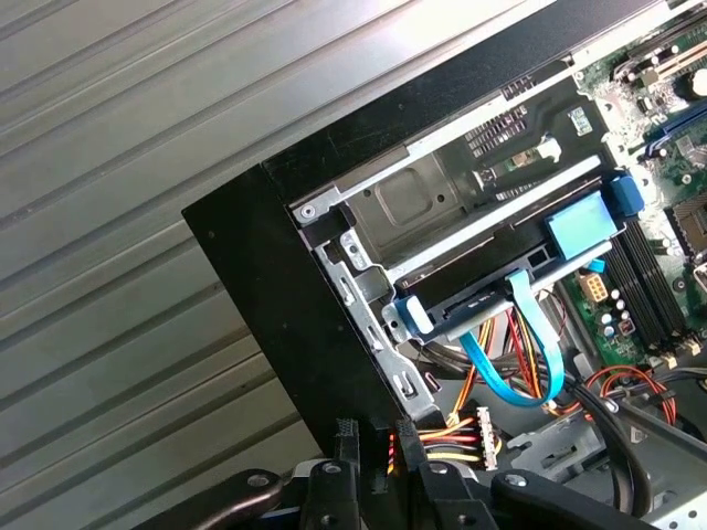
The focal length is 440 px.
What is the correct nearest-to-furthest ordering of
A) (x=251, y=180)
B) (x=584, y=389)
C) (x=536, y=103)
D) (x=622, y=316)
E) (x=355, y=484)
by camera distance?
(x=355, y=484), (x=251, y=180), (x=536, y=103), (x=584, y=389), (x=622, y=316)

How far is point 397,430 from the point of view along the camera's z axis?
14.4cm

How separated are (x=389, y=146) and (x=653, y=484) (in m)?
0.249

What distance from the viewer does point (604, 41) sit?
0.174 meters

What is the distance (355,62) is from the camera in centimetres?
33.5

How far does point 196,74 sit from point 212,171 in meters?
0.074

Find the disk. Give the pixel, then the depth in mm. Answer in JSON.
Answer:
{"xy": [499, 256], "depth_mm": 191}

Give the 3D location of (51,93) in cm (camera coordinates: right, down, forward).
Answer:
(-22.7, -13.4, 32.4)

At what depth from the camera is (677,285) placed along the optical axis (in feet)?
1.113

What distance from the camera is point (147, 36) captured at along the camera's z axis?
0.325 meters

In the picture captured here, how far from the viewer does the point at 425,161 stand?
1.109 ft

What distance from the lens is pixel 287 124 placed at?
335mm

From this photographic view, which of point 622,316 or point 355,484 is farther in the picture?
point 622,316

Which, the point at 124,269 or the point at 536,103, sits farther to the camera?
the point at 124,269

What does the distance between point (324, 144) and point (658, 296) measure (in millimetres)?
306

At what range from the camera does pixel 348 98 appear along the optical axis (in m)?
0.336

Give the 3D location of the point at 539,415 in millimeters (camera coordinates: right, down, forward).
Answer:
(146, 114, 341)

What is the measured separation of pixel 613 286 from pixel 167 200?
0.350m
